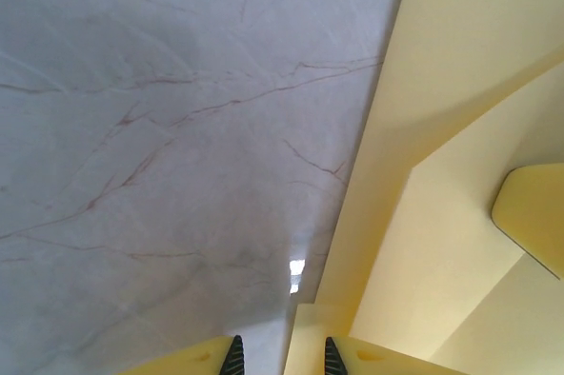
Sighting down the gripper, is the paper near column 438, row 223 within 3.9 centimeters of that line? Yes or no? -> no
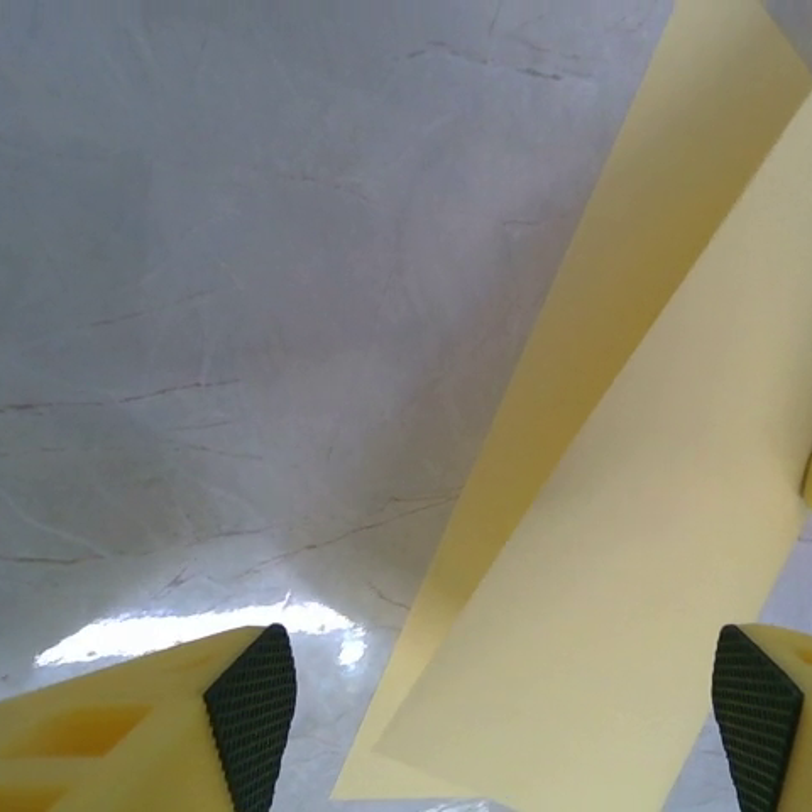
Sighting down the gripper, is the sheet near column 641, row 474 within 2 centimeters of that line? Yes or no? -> no
